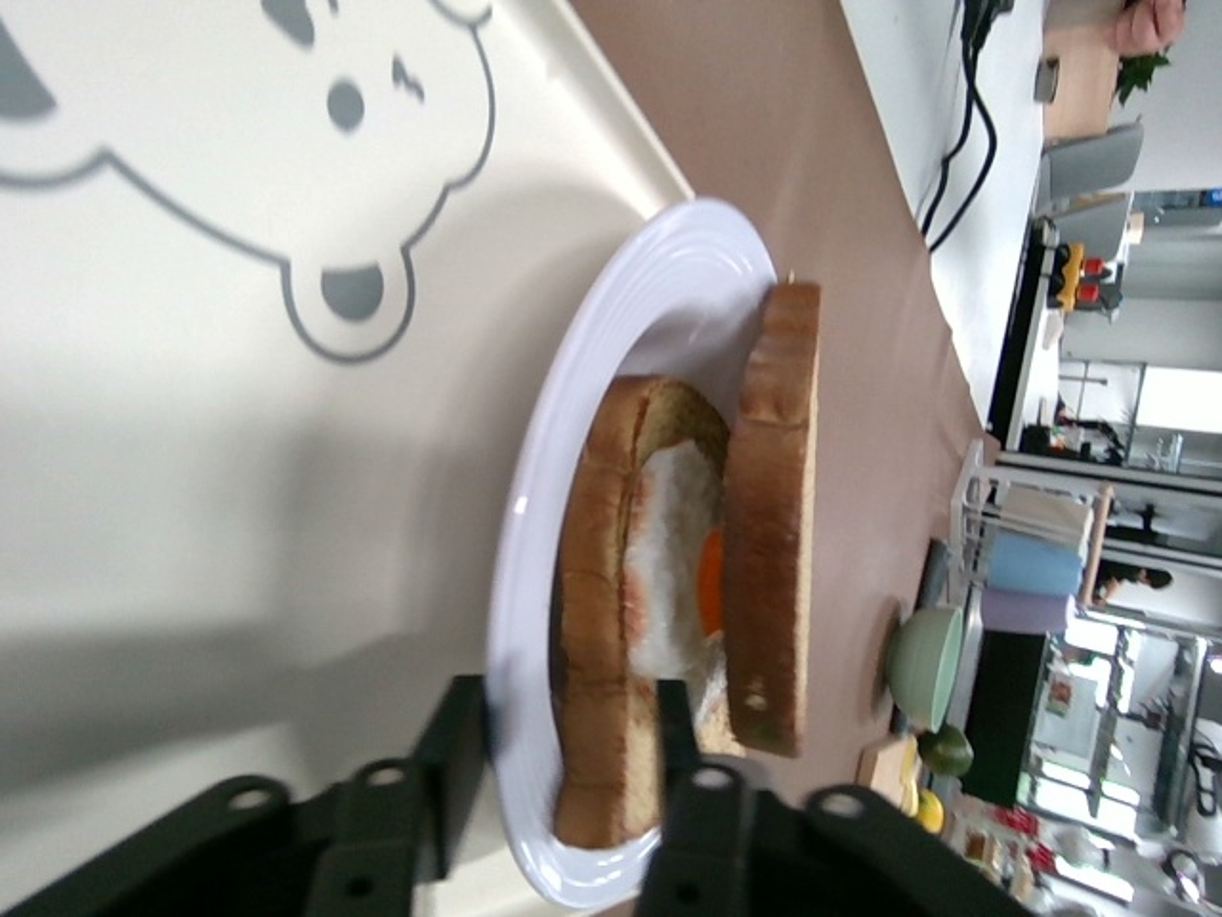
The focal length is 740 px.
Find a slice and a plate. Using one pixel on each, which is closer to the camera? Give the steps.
Slice: pixel (770, 463), depth ≈ 19.0 cm
Plate: pixel (673, 306), depth ≈ 21.4 cm
Comparison: 19.0 < 21.4
Closer to the camera: slice
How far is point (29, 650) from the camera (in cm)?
12.5
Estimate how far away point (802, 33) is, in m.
0.357
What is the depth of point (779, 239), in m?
0.370
